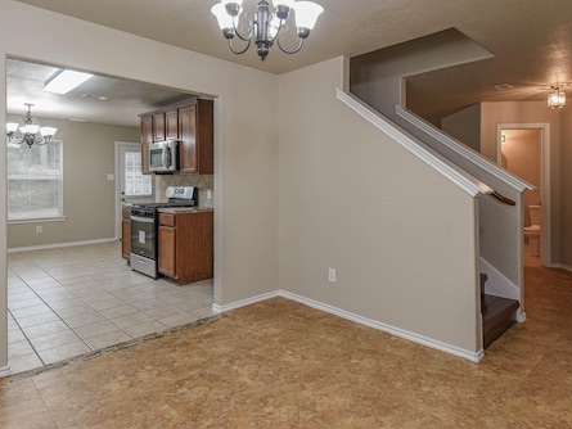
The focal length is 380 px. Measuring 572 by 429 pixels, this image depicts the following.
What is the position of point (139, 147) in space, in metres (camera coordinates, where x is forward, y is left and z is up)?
(8.16, 3.20, 1.49)

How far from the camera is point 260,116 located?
3839mm

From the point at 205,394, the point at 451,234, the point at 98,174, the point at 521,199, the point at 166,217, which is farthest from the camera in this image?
the point at 98,174

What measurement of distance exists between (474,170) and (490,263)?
3.02 ft

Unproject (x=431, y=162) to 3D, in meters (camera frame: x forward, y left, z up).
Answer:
(2.89, -1.10, 0.40)

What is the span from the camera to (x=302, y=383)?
242cm

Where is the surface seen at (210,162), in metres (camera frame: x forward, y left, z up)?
(4.77, 0.96, 0.67)

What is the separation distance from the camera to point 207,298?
4.10 metres

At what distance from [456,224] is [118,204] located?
23.0 feet

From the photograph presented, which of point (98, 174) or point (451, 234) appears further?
point (98, 174)

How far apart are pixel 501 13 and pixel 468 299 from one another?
1.99 metres

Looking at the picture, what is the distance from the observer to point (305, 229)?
386 centimetres

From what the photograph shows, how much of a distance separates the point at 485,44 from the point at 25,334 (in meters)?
4.48

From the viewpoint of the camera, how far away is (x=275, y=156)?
4022mm

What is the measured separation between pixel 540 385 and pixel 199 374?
2106 millimetres

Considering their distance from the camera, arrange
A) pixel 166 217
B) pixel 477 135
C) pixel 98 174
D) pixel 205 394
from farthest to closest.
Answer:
pixel 98 174, pixel 477 135, pixel 166 217, pixel 205 394

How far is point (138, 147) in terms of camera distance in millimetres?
8154

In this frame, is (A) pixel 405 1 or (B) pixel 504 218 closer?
(A) pixel 405 1

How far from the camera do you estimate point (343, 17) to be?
2.59 meters

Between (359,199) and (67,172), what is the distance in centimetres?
621

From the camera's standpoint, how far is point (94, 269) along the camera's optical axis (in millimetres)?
5424

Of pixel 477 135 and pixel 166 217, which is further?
pixel 477 135

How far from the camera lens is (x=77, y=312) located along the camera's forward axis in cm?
364
